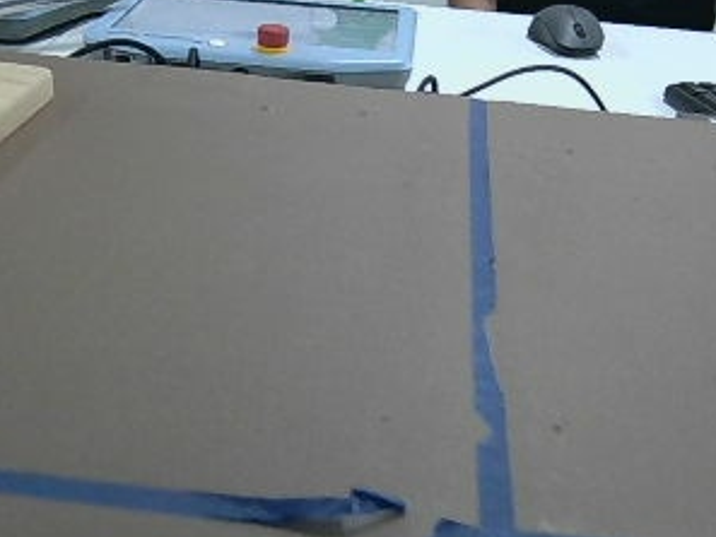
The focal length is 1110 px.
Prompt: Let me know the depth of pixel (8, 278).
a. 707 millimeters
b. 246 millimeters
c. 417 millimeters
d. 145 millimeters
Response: c

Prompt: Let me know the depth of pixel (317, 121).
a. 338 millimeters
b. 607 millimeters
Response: b

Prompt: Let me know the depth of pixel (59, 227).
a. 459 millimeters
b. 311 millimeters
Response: a

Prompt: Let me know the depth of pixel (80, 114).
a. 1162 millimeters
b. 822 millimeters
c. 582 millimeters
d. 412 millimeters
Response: c

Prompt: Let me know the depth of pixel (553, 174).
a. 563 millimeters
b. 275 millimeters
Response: a

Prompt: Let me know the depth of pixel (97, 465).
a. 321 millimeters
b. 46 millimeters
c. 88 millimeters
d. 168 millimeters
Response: a

